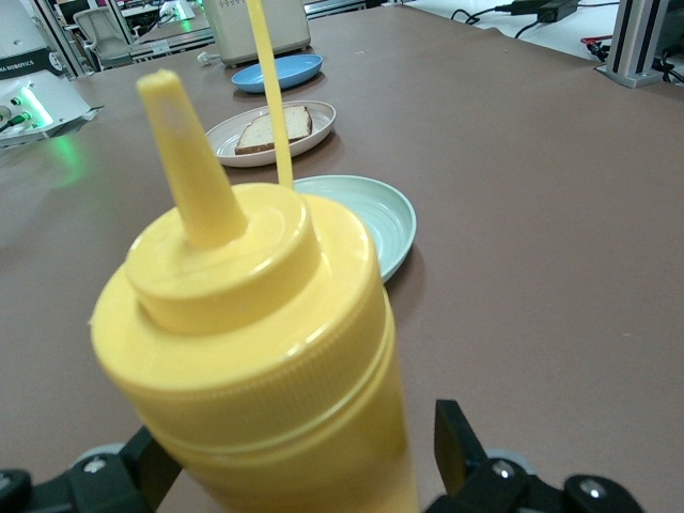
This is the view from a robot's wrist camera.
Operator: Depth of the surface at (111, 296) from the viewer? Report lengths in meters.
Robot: 0.083
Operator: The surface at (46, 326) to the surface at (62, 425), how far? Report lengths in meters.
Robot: 0.125
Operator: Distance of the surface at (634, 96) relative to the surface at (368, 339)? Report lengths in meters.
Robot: 0.606
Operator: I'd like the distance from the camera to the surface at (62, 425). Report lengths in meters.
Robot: 0.269
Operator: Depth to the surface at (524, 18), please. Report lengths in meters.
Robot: 0.963
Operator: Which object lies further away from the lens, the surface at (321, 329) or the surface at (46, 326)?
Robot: surface at (46, 326)
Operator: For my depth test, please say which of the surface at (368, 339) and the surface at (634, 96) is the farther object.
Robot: surface at (634, 96)
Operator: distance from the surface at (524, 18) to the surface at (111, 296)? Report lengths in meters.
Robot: 1.150
